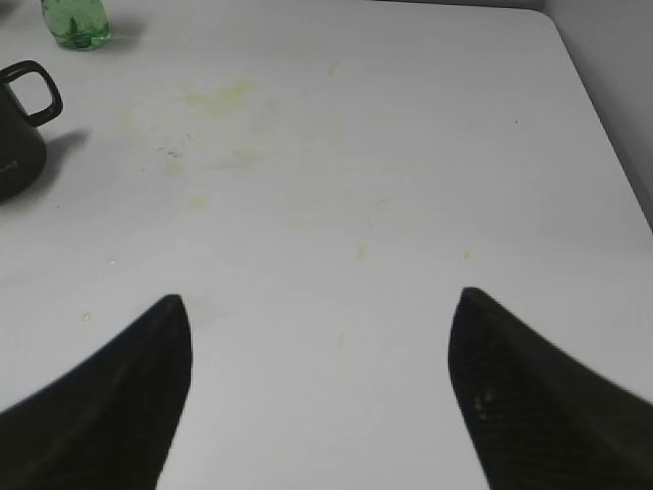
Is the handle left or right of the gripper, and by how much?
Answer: Left 22.5 cm
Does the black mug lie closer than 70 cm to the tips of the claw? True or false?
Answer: True
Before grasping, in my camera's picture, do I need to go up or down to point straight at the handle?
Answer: Up
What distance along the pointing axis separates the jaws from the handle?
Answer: 30.9 cm
